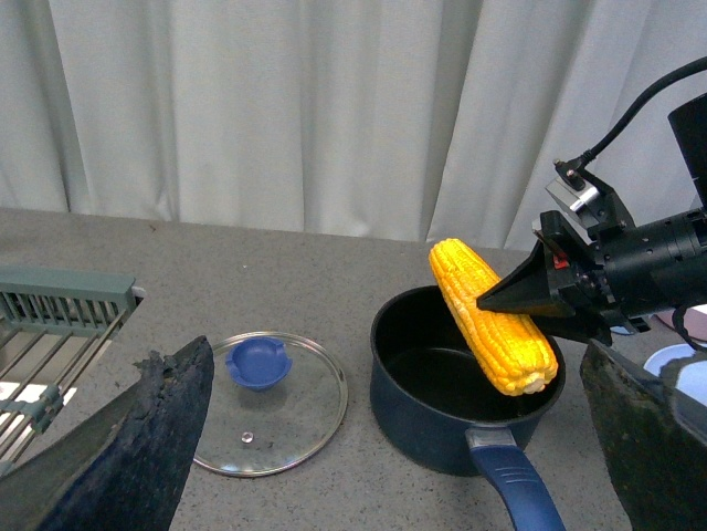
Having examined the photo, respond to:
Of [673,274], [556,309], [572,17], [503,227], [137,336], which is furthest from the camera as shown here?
[503,227]

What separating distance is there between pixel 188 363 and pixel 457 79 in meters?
0.60

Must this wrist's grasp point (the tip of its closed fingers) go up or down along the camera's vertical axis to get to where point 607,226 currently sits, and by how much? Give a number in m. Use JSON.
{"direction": "up", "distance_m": 0.047}

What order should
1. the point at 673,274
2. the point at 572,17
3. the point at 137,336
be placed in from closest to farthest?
the point at 673,274 < the point at 137,336 < the point at 572,17

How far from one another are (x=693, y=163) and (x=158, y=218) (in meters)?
0.71

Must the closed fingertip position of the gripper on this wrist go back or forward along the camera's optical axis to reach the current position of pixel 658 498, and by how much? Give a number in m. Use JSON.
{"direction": "back", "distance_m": 0.026}

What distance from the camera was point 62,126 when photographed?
0.67 m

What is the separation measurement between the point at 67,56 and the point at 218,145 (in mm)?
214

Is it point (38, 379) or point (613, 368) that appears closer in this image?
point (613, 368)

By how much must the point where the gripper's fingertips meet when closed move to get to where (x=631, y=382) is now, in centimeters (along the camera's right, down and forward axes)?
(4.1, 0.2, -2.0)

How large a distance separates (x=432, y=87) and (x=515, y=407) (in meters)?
0.40

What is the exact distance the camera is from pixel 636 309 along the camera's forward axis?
0.863 feet

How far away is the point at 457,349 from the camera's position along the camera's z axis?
49.3cm

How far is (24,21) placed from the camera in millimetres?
583

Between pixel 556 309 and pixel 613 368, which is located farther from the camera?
pixel 556 309

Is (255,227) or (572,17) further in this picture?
(255,227)

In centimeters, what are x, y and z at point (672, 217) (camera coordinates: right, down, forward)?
(18.7, -3.2, 25.6)

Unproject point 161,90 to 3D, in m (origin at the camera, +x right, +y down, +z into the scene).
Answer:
(-0.270, -0.257, 0.617)

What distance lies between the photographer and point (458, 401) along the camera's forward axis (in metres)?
0.44

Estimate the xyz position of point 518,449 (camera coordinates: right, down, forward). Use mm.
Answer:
(118, 126, 312)

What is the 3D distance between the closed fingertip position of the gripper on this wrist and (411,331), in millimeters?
380

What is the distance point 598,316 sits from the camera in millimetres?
283

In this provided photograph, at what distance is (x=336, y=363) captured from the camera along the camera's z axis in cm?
47.3

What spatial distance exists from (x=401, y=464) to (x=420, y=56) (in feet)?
1.55

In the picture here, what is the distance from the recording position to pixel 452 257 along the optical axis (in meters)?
0.38

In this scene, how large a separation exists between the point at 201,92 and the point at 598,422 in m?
0.64

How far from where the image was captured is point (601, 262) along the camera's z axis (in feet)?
0.87
